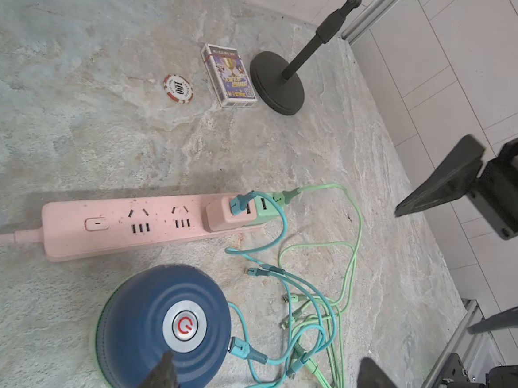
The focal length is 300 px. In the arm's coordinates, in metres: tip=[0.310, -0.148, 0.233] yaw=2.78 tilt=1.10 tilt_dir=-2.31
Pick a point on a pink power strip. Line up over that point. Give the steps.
Pink power strip: at (113, 224)
Going straight down, the gripper lands at: (113, 372)
Error right in the picture ≈ -0.033 m
Error up in the picture ≈ 0.106 m
Picture right, in the arm's axes = (cos(yaw), sin(yaw)) = (cos(2.78), sin(2.78)) = (-0.935, 0.354)
Picture up, in the arm's axes = (-sin(yaw), cos(yaw)) = (-0.354, -0.935)
Move = error right × picture right + error up × picture up = -0.033 × (-0.935, 0.354) + 0.106 × (-0.354, -0.935) = (-0.007, -0.111) m
Goal = tip + move = (0.310, -0.148) + (-0.007, -0.111) = (0.303, -0.259) m
Length of the move = √((-0.007)² + (-0.111)²) = 0.111 m
Lined up before moving (within 0.02 m)? 0.111 ≥ 0.02, so no
